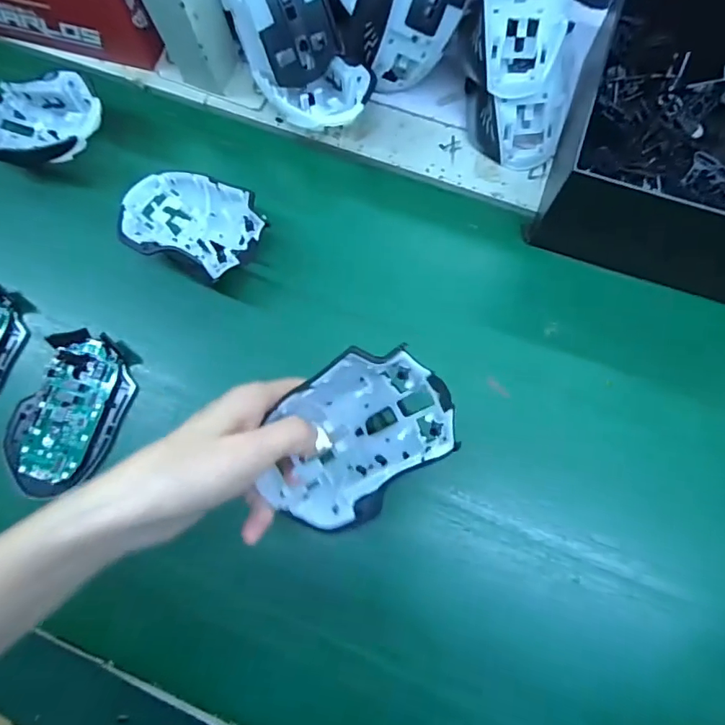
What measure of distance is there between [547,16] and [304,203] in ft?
0.68

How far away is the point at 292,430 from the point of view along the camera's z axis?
0.767 feet

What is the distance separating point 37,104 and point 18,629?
387mm

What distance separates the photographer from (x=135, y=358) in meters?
0.35

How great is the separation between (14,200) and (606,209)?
1.582 ft

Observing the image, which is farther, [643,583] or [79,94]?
[79,94]

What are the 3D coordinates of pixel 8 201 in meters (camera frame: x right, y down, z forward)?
(-0.302, -0.137, 0.405)

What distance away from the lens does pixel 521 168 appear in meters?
0.38

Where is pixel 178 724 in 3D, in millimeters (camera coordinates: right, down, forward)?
(-115, 227, 297)

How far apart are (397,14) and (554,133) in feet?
0.47

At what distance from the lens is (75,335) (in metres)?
0.35

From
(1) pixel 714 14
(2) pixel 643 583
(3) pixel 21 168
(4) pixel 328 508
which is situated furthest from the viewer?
(3) pixel 21 168

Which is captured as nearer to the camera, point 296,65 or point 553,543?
point 553,543

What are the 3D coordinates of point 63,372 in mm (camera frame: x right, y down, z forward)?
(-212, 7, 338)

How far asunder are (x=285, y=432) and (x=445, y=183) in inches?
9.81

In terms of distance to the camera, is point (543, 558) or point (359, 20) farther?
point (359, 20)

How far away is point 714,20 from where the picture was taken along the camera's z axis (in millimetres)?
340

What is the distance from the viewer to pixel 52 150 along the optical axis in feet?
1.15

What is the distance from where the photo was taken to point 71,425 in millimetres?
335

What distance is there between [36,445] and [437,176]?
0.36m

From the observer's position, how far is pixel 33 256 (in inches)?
16.06

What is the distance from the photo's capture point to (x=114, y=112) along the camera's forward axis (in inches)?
16.04

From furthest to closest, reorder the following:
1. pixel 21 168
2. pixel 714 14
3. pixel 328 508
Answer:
pixel 21 168 > pixel 714 14 > pixel 328 508
